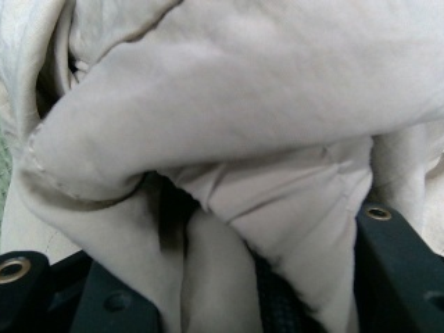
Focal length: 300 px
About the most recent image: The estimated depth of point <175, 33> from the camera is 5 centimetres.
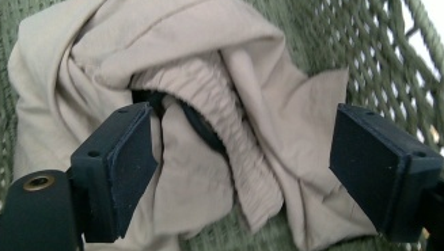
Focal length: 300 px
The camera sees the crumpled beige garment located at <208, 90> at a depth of 18 centimetres.
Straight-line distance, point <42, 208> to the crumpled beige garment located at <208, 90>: 12 centimetres.
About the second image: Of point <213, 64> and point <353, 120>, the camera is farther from point <213, 64>.
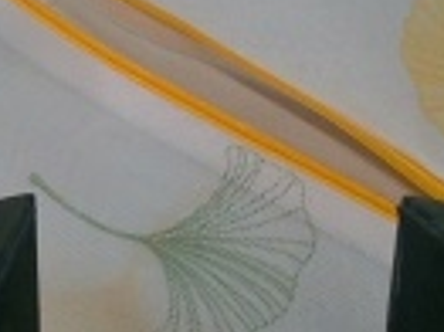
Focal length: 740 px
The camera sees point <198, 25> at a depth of 19 centimetres.
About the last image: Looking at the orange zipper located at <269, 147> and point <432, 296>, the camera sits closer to point <432, 296>.
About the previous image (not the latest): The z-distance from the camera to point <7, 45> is 25 centimetres.
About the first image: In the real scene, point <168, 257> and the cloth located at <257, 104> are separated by 4 centimetres, point to point.
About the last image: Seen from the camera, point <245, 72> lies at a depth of 18 centimetres.
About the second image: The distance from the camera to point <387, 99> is 17 centimetres.
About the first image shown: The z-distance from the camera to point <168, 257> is 7 centimetres.
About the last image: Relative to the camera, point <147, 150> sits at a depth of 17 centimetres.
